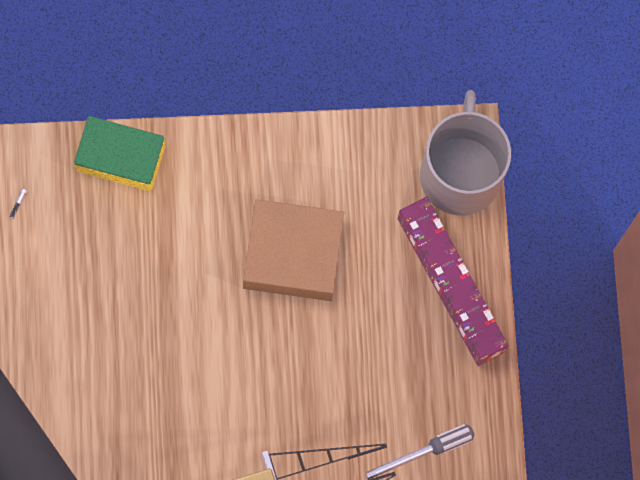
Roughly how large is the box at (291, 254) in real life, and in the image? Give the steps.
True span: about 9.8 cm
Opposite edges: (286, 294), (299, 205)
Span in the image = sqrt((299 - 286)^2 + (294 - 205)^2) = 90 px
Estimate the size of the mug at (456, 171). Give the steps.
True span: about 11.7 cm
Opposite edges: (430, 200), (499, 125)
Span in the image = sqrt((499 - 430)^2 + (200 - 125)^2) = 102 px
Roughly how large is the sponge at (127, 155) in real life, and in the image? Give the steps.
True span: about 9.1 cm
Opposite edges: (80, 142), (159, 164)
Span in the image = sqrt((159 - 80)^2 + (164 - 142)^2) = 82 px
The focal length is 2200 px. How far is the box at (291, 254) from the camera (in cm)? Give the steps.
Depth = focal length * true span / span in the image = 2200 * 9.8 / 90 = 239.6 cm
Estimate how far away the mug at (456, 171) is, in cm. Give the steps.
Depth = focal length * true span / span in the image = 2200 * 11.7 / 102 = 252.4 cm
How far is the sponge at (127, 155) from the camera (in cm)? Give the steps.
Depth = focal length * true span / span in the image = 2200 * 9.1 / 82 = 244.1 cm
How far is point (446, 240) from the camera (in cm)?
239.7
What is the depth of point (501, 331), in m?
2.42
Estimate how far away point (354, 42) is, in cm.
333.3
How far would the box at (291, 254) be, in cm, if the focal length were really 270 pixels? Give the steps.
Depth = focal length * true span / span in the image = 270 * 9.8 / 90 = 29.4 cm
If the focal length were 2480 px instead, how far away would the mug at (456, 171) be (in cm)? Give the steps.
Depth = focal length * true span / span in the image = 2480 * 11.7 / 102 = 284.5 cm
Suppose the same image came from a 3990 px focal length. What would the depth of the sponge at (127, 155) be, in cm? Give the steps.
Depth = focal length * true span / span in the image = 3990 * 9.1 / 82 = 442.8 cm
